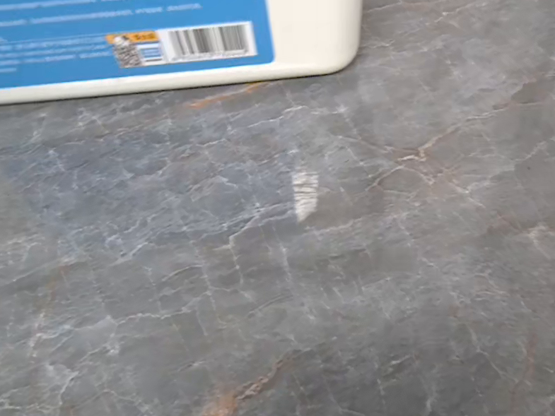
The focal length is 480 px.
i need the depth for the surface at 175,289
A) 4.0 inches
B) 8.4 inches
B
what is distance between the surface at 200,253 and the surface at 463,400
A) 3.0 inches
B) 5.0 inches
B
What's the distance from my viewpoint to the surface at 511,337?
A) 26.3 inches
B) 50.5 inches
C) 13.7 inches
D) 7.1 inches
D
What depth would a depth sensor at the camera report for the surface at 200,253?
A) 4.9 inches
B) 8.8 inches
B
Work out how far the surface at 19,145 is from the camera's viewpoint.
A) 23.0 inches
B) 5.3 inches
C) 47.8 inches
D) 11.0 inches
D
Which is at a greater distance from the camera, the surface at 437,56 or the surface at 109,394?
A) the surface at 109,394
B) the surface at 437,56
B
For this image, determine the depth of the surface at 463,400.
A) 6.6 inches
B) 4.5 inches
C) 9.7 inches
A
